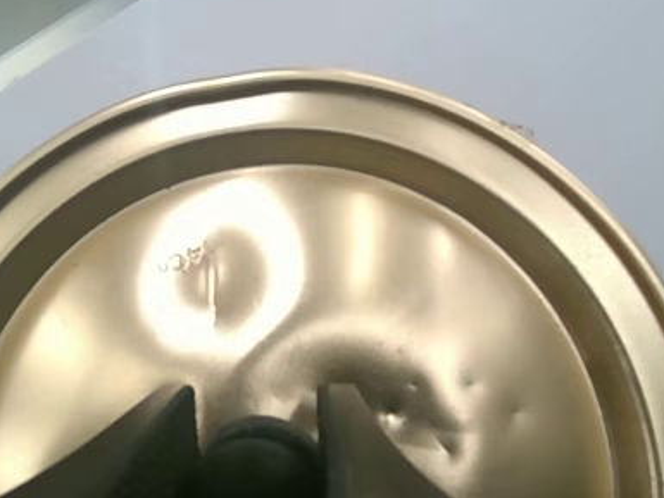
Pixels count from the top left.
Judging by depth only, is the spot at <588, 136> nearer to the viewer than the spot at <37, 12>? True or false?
true
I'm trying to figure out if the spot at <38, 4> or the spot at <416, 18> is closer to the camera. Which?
the spot at <416, 18>
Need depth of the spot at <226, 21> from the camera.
26.3 cm
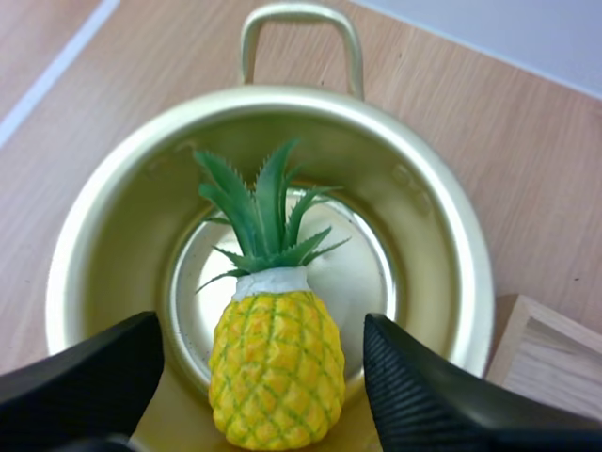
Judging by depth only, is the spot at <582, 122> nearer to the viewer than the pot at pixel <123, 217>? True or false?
false
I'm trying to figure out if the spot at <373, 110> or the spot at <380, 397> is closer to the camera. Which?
the spot at <380, 397>
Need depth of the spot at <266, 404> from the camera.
12.9 cm
